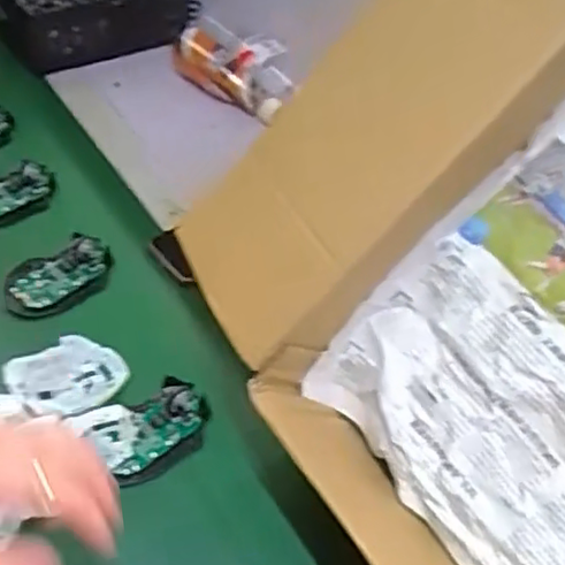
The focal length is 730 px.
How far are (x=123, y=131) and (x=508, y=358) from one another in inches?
26.93

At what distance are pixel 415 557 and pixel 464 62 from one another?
38.6 centimetres

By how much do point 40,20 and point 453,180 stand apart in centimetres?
69.7

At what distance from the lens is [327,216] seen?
2.288 feet

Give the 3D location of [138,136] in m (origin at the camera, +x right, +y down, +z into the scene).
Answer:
(-0.197, -0.198, 1.012)

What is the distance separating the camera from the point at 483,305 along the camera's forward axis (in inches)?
20.82

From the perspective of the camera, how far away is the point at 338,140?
66.7 cm

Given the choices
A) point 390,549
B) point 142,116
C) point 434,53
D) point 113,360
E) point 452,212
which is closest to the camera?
point 390,549

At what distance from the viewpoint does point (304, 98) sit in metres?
0.648

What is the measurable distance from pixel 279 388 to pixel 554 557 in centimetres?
21.7

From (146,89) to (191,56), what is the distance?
7.7 centimetres

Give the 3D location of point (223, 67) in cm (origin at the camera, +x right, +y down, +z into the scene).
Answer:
(-7.6, -27.4, 95.6)

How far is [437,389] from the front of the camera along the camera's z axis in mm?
532

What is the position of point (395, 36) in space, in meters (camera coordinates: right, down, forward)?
(0.090, -0.197, 0.607)

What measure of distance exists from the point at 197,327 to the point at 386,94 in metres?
0.281

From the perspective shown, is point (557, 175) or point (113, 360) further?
point (113, 360)

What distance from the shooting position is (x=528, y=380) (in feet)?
1.614

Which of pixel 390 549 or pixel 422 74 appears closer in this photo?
pixel 390 549

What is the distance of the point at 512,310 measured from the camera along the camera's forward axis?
0.520 metres

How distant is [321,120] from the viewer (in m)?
0.663

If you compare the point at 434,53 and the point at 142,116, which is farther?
the point at 142,116

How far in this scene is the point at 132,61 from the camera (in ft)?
3.339

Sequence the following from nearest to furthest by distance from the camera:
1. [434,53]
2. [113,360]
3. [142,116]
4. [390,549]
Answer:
[390,549]
[434,53]
[113,360]
[142,116]
